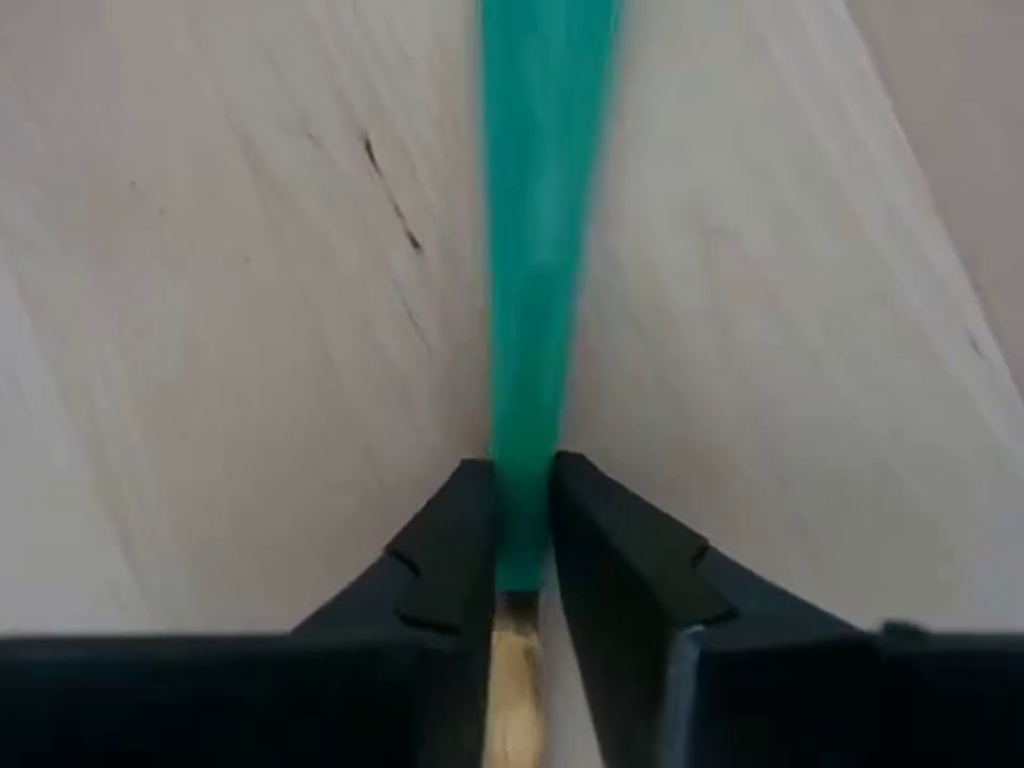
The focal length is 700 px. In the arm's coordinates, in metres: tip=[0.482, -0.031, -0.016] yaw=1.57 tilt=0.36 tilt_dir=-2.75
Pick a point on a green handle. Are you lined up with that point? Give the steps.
Green handle: pixel (530, 385)
Going straight down, the gripper lands at: (526, 503)
Error right in the picture: about 0.001 m
Error up in the picture: about 0.019 m
Picture right, in the arm's axes = (cos(yaw), sin(yaw)) = (cos(1.57), sin(1.57)) = (0.001, 1.000)
Picture up, in the arm's axes = (-sin(yaw), cos(yaw)) = (-1.000, 0.001)
Move = error right * picture right + error up * picture up = 0.001 * (0.001, 1.000) + 0.019 * (-1.000, 0.001) = (-0.019, 0.001) m
Goal = tip + move = (0.482, -0.031) + (-0.019, 0.001) = (0.463, -0.030) m
Length of the move = sqrt((-0.019)^2 + 0.001^2) = 0.019 m
Lined up (within 0.02 m)? 0.019 < 0.02, so yes
